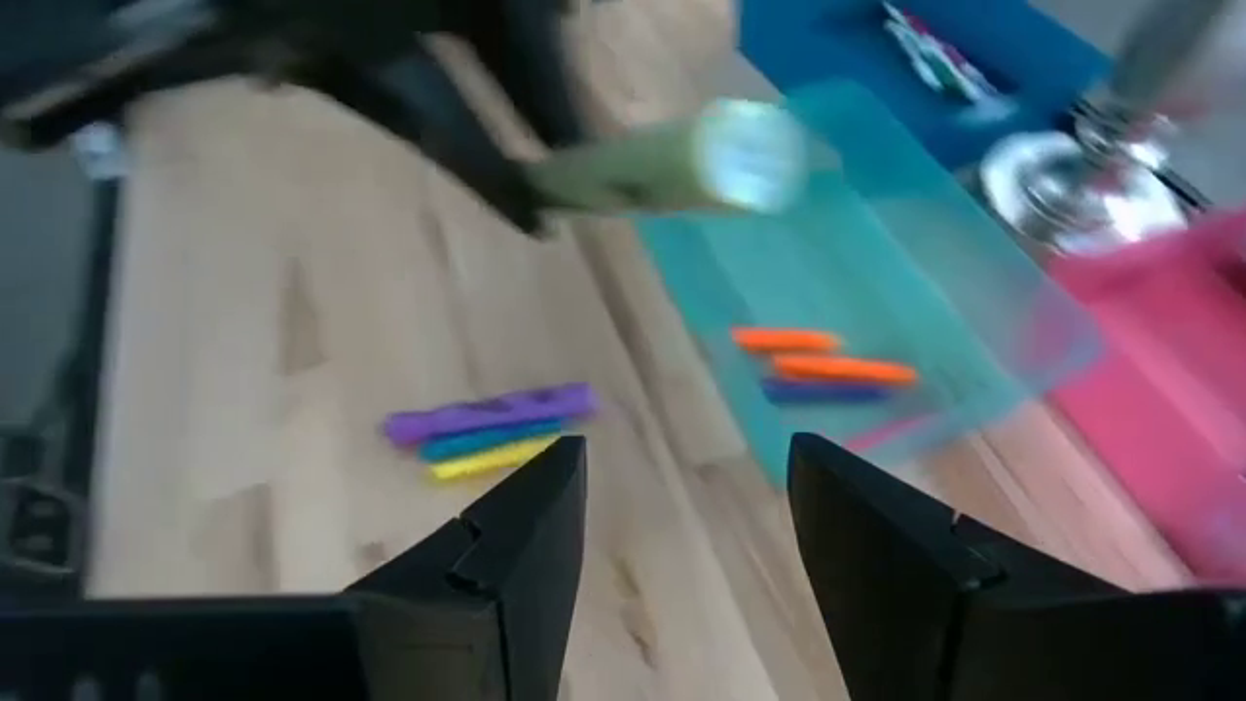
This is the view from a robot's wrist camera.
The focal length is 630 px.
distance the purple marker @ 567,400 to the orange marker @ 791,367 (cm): 13.6
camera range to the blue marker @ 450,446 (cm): 35.9
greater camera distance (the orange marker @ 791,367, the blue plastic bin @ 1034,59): blue plastic bin
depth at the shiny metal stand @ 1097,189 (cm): 40.2
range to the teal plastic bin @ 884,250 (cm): 44.8
